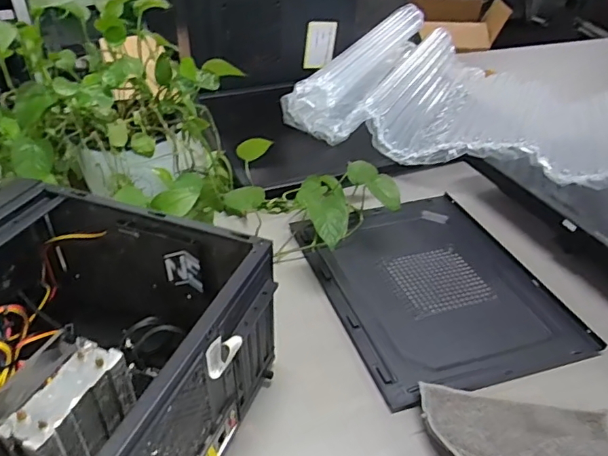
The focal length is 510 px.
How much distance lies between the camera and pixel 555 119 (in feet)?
3.133

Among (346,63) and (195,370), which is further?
(346,63)

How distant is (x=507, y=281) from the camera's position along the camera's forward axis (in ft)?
2.172

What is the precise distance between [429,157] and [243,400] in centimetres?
53.9

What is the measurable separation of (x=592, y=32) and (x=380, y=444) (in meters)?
1.939

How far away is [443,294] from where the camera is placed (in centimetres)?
66.1

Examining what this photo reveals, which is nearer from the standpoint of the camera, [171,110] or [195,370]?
[195,370]

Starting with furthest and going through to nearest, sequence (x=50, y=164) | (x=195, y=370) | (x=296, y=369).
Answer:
(x=50, y=164) > (x=296, y=369) > (x=195, y=370)

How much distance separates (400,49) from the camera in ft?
3.790

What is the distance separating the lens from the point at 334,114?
940 millimetres

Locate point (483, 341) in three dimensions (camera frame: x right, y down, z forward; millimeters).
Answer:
(207, 133, 590)

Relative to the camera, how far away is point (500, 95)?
105.1 centimetres

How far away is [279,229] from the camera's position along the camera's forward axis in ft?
2.508

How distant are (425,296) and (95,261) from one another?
0.405 m

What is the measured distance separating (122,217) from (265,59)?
0.649 metres

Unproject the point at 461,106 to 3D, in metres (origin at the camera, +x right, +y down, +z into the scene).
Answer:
(0.313, -0.240, 1.049)

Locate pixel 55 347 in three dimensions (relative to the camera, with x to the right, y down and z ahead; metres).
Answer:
(-0.193, 0.093, 0.380)

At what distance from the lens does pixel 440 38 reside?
1130mm

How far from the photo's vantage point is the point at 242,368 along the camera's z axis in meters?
0.464

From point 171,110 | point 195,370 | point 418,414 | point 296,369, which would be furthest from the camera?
point 171,110

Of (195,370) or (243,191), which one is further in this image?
(243,191)

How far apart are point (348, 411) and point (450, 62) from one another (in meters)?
0.843

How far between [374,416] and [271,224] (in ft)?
1.164
